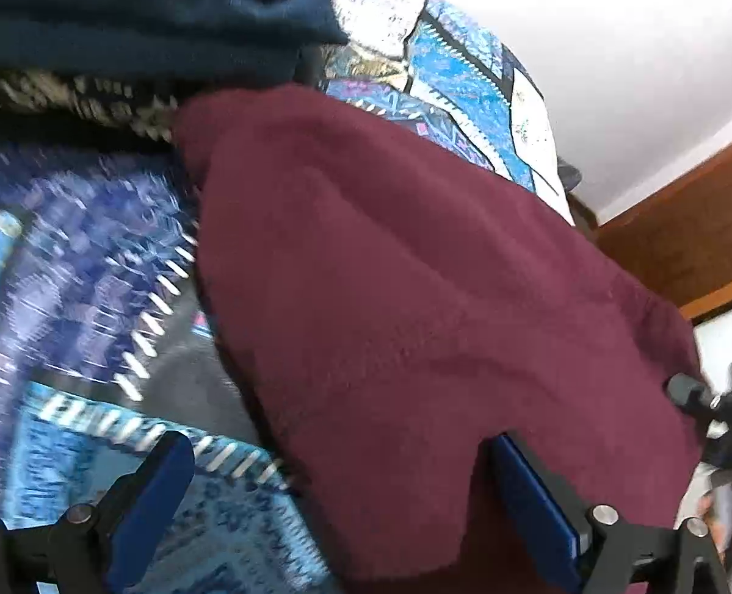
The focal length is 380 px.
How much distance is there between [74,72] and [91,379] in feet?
0.449

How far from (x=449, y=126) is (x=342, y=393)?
274 millimetres

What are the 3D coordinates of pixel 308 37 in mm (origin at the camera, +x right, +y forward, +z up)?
(-23, 136, 116)

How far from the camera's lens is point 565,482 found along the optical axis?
0.255ft

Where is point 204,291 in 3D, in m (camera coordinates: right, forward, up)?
(-0.071, 0.155, 0.004)

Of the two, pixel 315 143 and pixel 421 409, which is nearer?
pixel 421 409

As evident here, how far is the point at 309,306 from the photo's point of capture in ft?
0.410

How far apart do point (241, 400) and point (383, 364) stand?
0.215 feet

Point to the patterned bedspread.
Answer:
(5,305)

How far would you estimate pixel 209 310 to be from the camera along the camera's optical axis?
154 mm

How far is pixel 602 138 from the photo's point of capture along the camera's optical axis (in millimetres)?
1499

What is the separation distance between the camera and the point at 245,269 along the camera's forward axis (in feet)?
0.456

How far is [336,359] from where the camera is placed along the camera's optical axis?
117mm

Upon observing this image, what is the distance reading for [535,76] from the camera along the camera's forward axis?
50.16 inches

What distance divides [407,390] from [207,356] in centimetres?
8.5

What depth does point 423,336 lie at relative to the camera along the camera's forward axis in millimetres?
118

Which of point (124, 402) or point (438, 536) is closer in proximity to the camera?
point (438, 536)

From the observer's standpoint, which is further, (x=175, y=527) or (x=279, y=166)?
(x=279, y=166)
